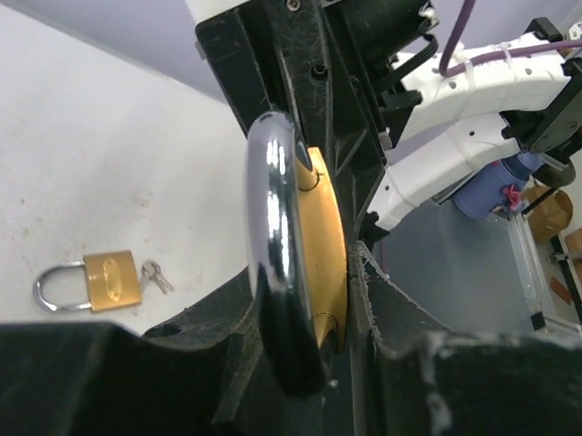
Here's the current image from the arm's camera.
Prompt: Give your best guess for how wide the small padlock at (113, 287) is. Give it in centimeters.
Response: 5.5

